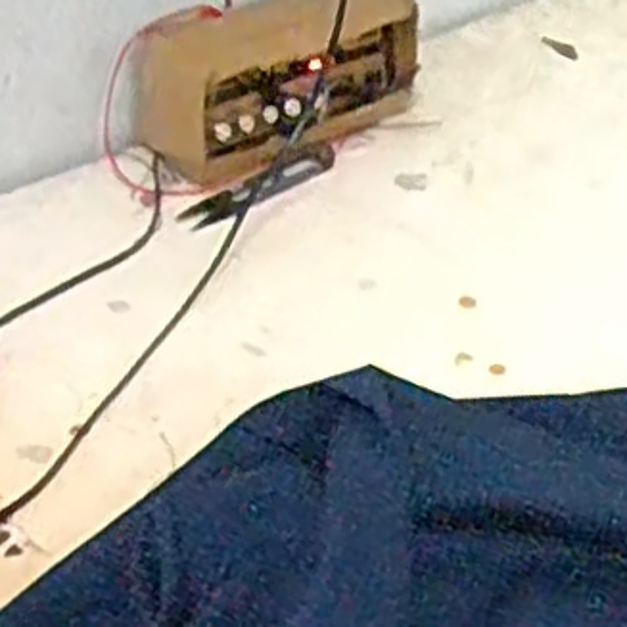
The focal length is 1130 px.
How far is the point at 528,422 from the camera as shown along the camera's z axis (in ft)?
1.631

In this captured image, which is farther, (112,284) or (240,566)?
(112,284)

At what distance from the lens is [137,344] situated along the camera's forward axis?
591 millimetres

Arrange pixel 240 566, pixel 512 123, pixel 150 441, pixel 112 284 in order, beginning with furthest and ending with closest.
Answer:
pixel 512 123
pixel 112 284
pixel 150 441
pixel 240 566

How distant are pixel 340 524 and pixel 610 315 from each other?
0.810ft

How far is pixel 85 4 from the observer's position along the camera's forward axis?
689 millimetres

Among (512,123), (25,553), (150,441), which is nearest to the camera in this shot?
(25,553)

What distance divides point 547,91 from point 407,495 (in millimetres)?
449

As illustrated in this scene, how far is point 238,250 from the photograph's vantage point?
64.8 cm

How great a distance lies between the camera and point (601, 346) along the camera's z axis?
596mm

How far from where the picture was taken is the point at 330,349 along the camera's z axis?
1.938 ft

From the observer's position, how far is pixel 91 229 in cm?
66.8

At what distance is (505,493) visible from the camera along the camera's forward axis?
459mm

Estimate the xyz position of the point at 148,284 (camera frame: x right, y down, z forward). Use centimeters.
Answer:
(-9.0, -1.6, 62.8)

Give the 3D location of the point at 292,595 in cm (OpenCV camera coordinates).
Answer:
(-0.8, 10.3, 41.3)

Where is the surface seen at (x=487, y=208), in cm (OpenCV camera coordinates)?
(10.8, -6.5, 69.6)

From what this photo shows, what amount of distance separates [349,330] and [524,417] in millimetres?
131

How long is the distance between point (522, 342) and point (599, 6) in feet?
1.453

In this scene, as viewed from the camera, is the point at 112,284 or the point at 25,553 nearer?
the point at 25,553

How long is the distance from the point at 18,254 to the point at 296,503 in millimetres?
282

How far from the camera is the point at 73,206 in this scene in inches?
27.25

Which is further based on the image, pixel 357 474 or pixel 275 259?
pixel 275 259

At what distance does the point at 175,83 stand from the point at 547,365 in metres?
0.285
